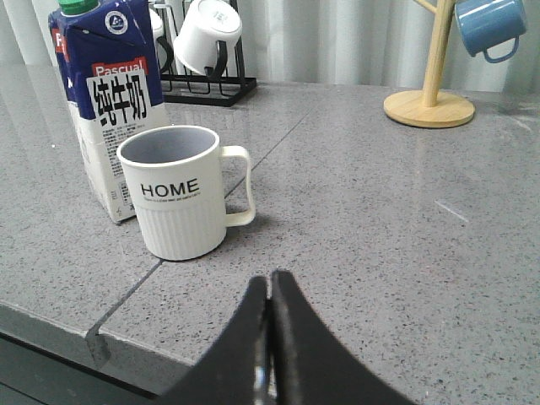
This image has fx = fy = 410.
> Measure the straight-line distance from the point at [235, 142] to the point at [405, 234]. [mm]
284 millimetres
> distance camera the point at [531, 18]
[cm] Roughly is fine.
65 centimetres
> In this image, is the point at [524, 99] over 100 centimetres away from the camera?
No
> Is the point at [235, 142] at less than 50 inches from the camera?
Yes
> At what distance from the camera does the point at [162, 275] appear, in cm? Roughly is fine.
35 centimetres
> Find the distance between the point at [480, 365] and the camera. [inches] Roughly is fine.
10 inches
